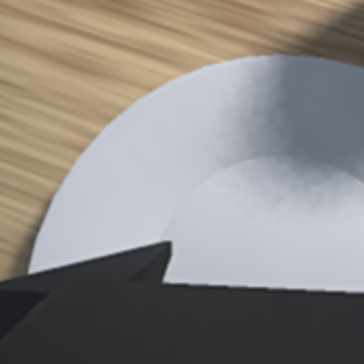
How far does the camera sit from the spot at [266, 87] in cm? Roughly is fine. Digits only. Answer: 15
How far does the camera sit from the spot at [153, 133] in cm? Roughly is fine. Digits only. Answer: 16
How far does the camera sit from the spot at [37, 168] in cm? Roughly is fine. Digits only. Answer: 18
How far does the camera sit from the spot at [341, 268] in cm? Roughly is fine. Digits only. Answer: 14
